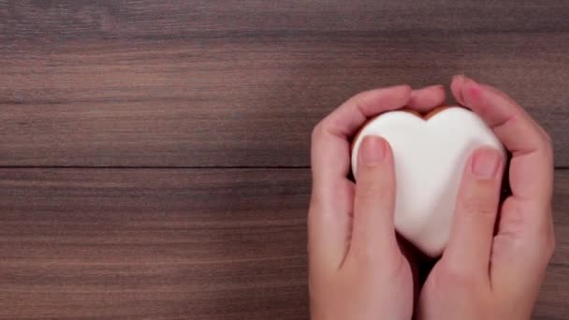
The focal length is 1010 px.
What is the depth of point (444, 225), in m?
0.488
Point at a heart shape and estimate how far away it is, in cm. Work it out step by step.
Position in the image: (429, 167)
Edges: (419, 249), (434, 110)
Span in the image = √((434 − 419)² + (249 − 110)²) = 140 px
True span ≈ 6.7 cm
Depth = focal length × true span / span in the image = 1010 × 6.7 / 140 = 48.3 cm
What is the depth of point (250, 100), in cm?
56.6
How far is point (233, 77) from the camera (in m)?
0.567
